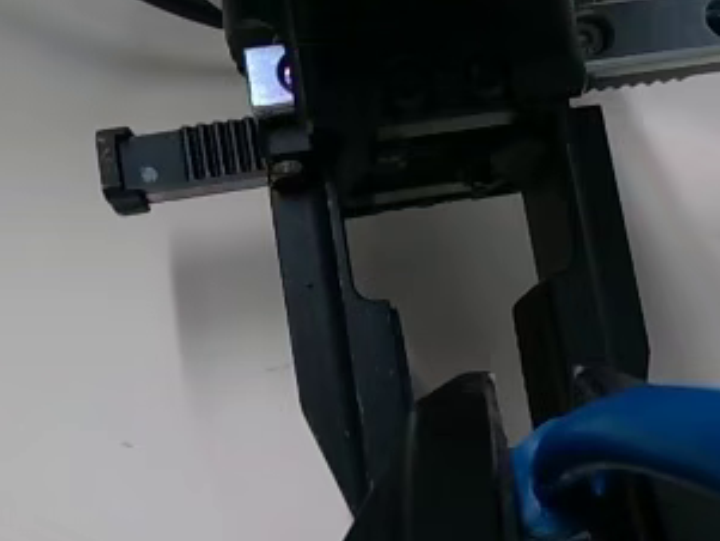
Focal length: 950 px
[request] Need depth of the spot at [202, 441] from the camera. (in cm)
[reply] around 15.7 cm
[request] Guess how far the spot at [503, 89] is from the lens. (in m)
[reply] around 0.119 m
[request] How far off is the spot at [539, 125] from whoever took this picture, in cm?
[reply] around 12.8 cm
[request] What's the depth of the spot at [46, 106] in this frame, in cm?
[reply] around 20.5 cm
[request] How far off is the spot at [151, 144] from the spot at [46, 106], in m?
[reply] around 0.072 m
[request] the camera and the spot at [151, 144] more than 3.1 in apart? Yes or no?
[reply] yes
